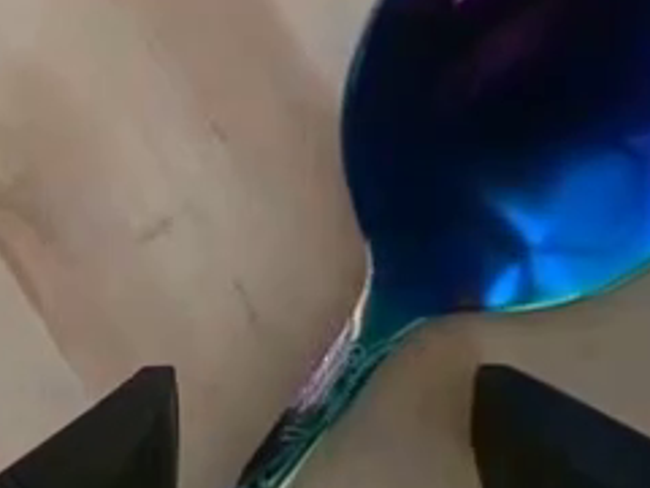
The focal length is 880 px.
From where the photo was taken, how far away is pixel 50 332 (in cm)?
12.2

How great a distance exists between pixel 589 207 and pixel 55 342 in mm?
74

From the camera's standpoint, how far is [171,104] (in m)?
0.12

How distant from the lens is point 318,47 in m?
0.11

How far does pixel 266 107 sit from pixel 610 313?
1.97 inches

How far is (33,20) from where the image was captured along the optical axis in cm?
11.9

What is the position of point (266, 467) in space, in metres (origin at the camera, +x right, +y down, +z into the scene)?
(-0.008, 0.030, 0.116)

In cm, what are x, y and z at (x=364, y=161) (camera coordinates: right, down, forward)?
(0.4, -0.9, 9.9)

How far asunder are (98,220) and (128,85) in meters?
0.02

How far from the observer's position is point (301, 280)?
11.6cm

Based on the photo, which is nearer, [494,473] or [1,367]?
[494,473]

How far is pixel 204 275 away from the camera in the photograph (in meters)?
0.12

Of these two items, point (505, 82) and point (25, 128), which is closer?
point (505, 82)

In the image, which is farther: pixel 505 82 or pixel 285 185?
pixel 285 185

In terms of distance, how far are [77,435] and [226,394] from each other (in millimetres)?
38

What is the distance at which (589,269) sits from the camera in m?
0.10

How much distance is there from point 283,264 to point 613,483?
52 millimetres

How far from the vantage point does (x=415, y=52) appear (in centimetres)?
9.5

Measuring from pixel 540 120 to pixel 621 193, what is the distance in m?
0.01

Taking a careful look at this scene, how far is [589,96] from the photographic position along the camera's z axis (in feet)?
0.30

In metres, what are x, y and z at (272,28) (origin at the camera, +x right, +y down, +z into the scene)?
(-0.007, -0.028, 0.114)
